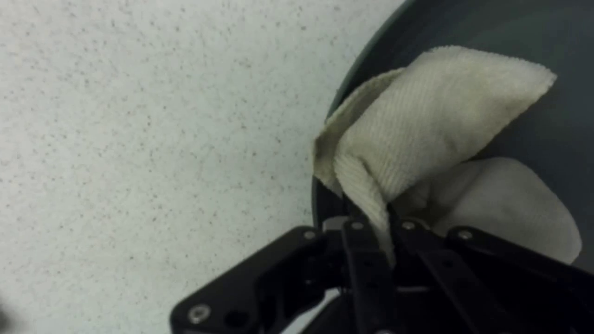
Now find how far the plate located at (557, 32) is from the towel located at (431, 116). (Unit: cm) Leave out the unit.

8.8

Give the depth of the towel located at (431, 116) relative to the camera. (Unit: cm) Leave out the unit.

15.0

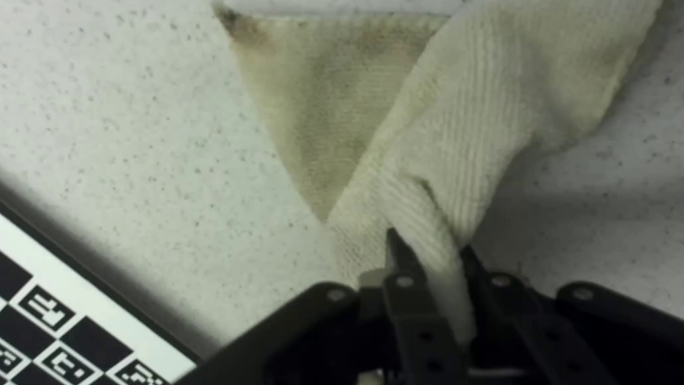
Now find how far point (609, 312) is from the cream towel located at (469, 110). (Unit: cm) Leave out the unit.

6.9

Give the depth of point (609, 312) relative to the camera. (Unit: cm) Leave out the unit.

11.4

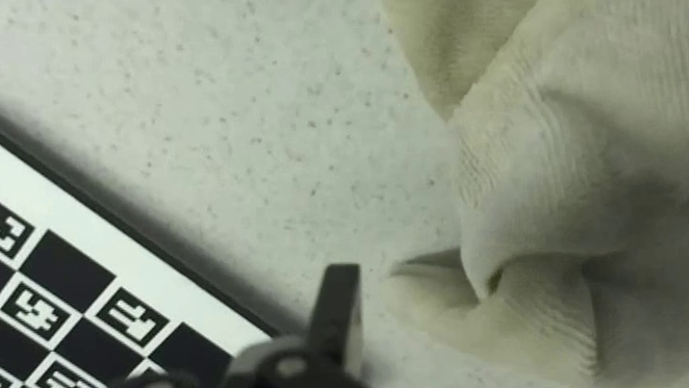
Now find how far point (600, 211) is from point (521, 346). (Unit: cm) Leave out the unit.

3.9

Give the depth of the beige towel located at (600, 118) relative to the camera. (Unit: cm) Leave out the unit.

19.5

